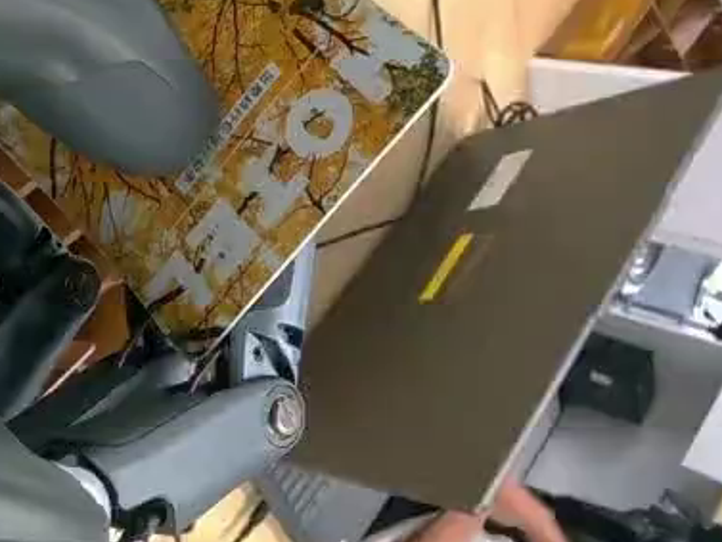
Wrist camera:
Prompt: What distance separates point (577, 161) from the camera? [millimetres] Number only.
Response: 565

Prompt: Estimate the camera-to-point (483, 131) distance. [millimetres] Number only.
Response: 692

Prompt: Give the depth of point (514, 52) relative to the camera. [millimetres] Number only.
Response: 728

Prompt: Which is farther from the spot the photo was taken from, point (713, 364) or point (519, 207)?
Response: point (713, 364)

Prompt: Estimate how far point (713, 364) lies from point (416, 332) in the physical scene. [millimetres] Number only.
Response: 1746

